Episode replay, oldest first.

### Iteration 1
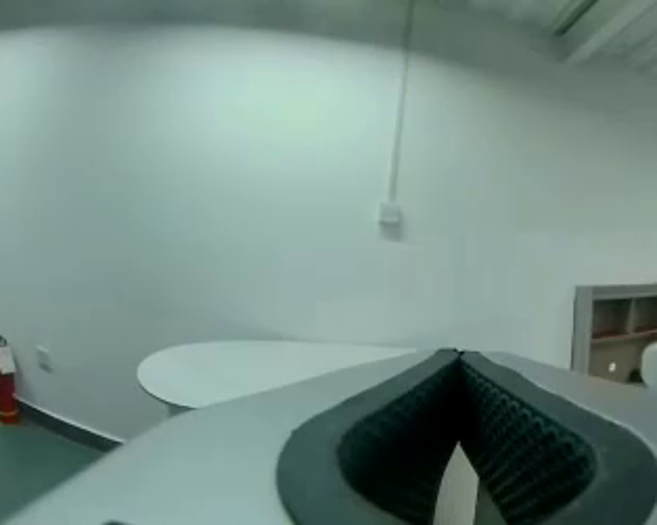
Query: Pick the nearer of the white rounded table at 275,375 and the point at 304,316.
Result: The white rounded table at 275,375.
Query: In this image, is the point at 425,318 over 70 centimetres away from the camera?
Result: Yes.
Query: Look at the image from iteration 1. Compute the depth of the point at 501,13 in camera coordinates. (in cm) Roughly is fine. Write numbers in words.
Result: One hundred eighteen centimetres.

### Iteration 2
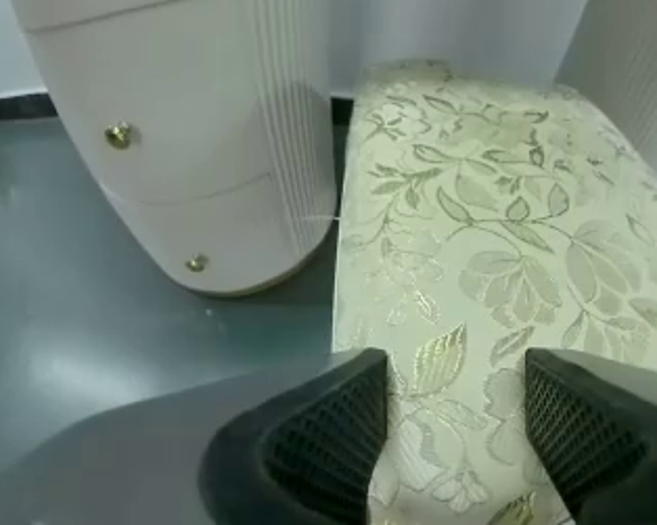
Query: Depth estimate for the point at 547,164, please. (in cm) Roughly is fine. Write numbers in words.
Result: Twelve centimetres.

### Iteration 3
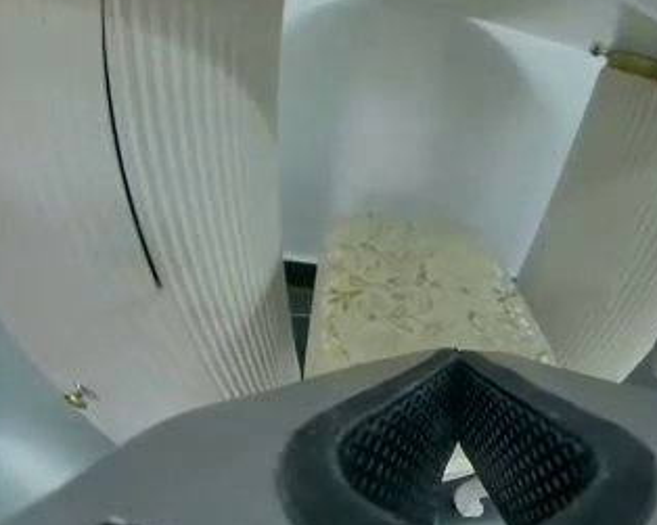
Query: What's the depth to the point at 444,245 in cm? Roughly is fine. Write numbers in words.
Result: Thirty-nine centimetres.
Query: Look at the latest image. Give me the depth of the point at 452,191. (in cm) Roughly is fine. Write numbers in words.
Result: Sixty-six centimetres.
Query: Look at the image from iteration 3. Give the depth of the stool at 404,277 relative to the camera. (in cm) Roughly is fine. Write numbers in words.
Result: Thirty-five centimetres.
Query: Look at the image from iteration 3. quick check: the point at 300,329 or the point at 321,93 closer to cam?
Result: The point at 321,93.
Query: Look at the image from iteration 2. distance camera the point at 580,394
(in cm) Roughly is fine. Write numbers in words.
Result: Six centimetres.
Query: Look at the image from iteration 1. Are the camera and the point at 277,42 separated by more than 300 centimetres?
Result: No.
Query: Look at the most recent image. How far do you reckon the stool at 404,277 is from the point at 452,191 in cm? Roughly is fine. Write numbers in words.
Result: Forty centimetres.
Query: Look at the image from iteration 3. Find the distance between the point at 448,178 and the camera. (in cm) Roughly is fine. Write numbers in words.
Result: Sixty-four centimetres.
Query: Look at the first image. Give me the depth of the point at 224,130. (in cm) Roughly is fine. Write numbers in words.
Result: One hundred thirty-two centimetres.
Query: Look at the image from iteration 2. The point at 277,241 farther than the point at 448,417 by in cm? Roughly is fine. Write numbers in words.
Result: Forty-one centimetres.
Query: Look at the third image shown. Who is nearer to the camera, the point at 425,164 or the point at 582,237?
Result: The point at 582,237.
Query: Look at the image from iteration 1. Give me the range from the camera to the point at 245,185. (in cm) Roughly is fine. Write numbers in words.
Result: One hundred thirty-three centimetres.
